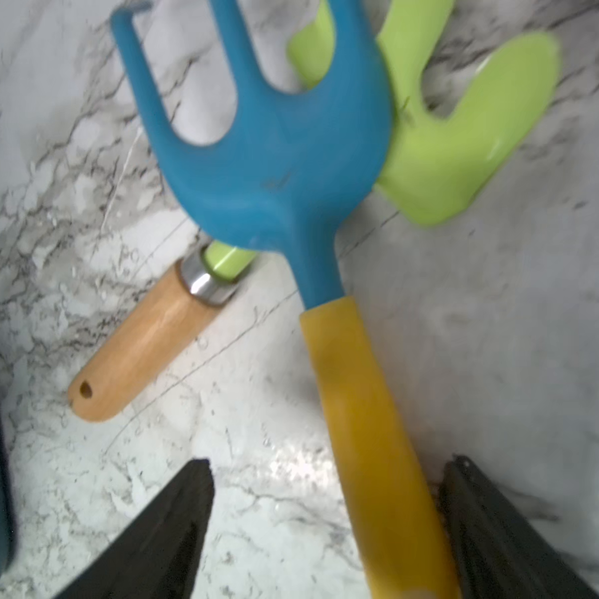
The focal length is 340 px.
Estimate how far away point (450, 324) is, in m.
0.10
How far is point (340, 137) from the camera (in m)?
0.08
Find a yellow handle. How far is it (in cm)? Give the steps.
Location: (397, 529)
Endpoints: (336, 465), (410, 444)
Apparent span = √((410 − 336)² + (465 − 444)²) = 77 px
Physical span ≈ 1.9 cm
Distance = focal length × physical span ÷ apparent span = 340 × 1.9 ÷ 77 = 8.4 cm
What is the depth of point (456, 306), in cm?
9.6
